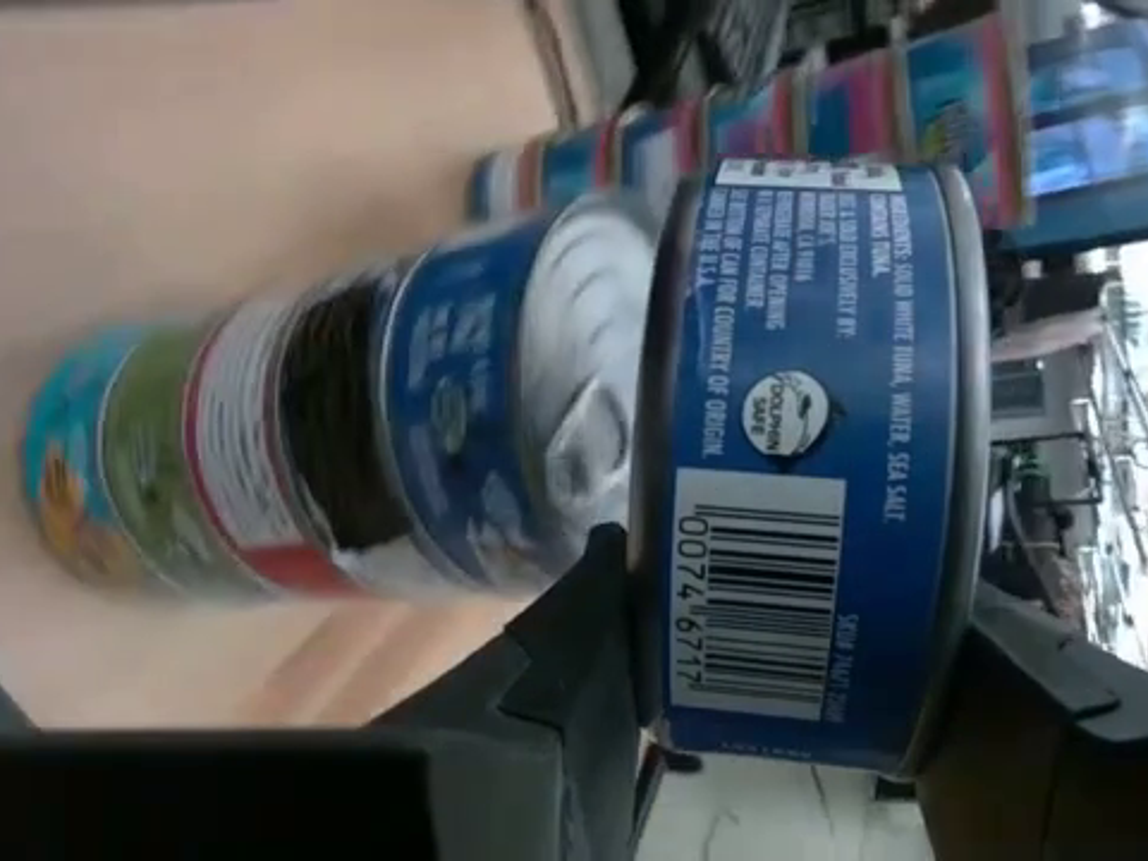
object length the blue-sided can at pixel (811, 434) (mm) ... 69
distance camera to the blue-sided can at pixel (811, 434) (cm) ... 7.6
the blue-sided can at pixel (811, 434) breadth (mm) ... 34
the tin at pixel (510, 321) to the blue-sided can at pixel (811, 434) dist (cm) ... 7.4
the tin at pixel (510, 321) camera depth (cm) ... 13.3
